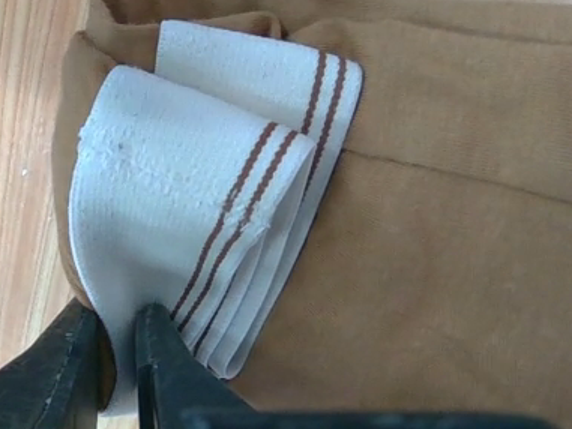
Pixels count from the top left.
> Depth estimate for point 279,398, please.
13.5 cm.
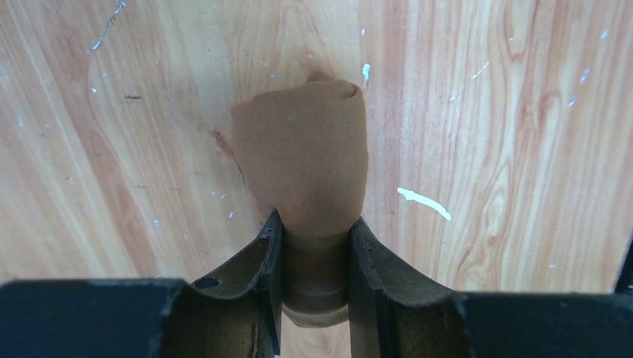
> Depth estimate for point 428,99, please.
14.2 cm.
